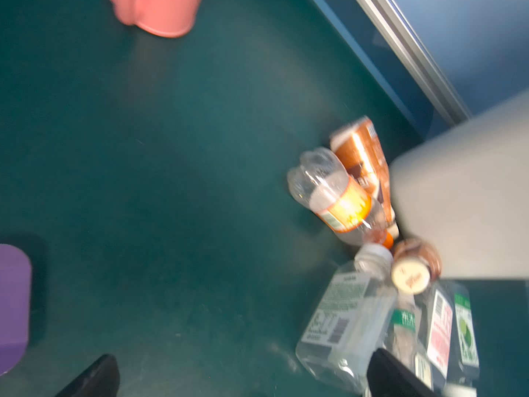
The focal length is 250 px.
**Question:** Which side of the white cap at x=409, y=273 do I put my fingers on to slide it closer to the gripper, left or right, in the camera view?
**Answer:** right

**Question:** Reading the objects left to right like words in a sentence, does the bottle at x=325, y=190 come after or before the white cap at x=409, y=273?
**Answer:** before

